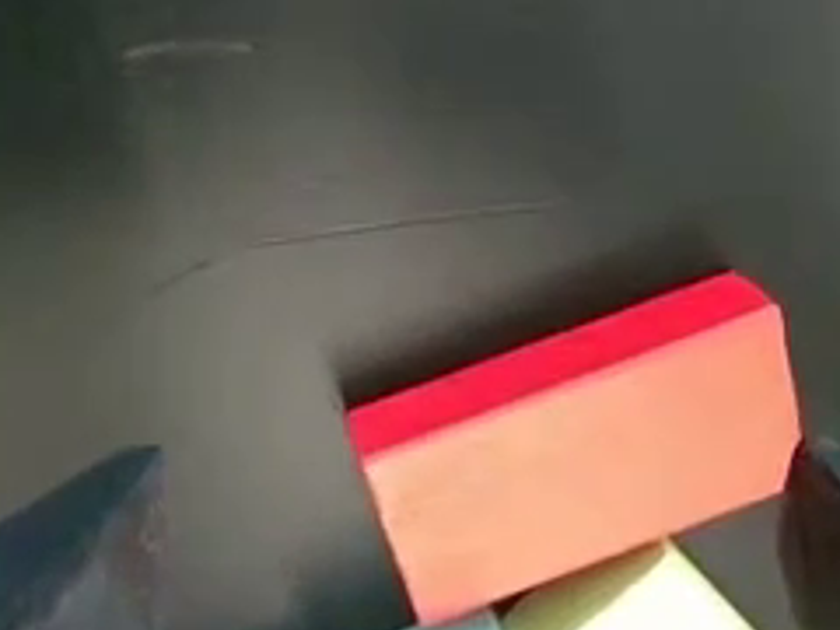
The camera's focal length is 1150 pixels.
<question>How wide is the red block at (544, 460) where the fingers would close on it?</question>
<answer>3cm</answer>
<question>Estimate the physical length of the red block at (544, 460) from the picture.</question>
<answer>6cm</answer>
